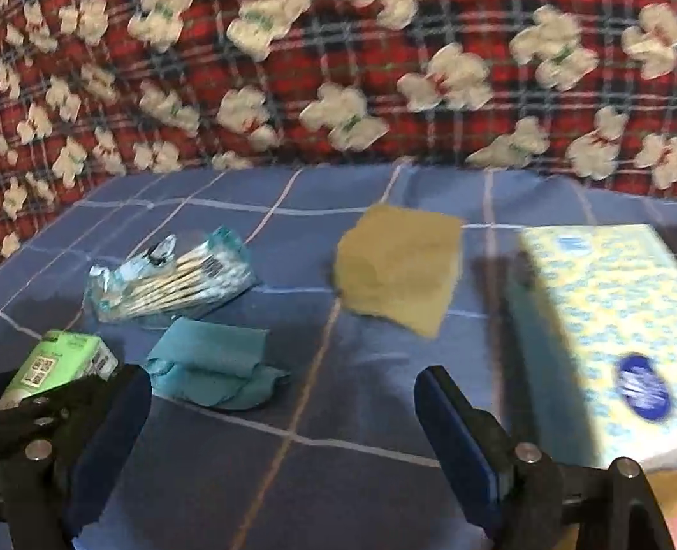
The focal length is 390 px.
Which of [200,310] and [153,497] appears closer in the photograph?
[153,497]

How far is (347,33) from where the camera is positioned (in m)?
0.275

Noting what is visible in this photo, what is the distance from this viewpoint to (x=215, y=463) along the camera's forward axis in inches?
5.93

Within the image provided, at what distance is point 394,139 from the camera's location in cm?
34.1

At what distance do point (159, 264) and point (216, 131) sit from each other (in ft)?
0.779

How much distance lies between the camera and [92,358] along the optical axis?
0.168 m

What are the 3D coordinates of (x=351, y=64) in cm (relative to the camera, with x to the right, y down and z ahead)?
(1.6, -17.5, 29.4)

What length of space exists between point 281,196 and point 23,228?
1.896 feet

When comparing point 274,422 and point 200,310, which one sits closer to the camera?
point 274,422

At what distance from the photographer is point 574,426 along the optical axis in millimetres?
110

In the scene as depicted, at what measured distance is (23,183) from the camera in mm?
499

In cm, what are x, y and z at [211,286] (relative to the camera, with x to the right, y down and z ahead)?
(-7.0, 0.7, 20.7)

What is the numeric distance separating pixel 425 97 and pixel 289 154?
0.486ft

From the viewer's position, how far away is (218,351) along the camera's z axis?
0.584 feet

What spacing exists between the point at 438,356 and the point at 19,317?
30.1 cm

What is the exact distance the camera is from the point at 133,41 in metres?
0.302

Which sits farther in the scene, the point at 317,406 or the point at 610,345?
the point at 317,406
